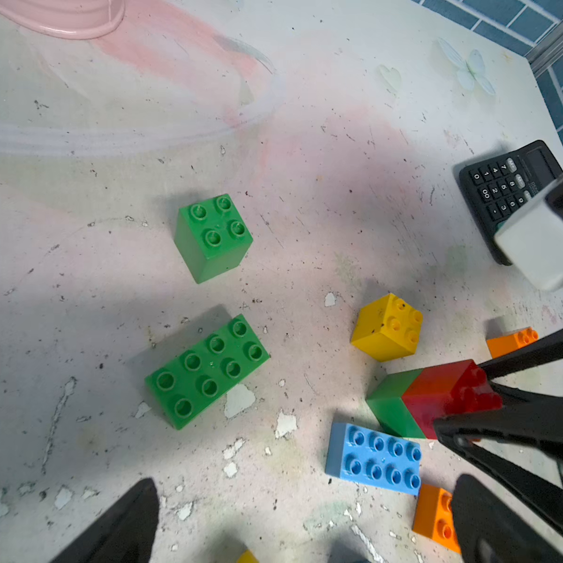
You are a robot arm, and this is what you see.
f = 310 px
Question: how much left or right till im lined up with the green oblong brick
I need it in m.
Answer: 0.055 to the left

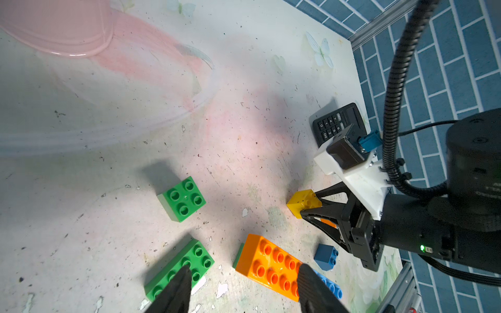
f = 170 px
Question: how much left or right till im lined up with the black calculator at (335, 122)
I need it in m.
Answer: 0.208 to the right

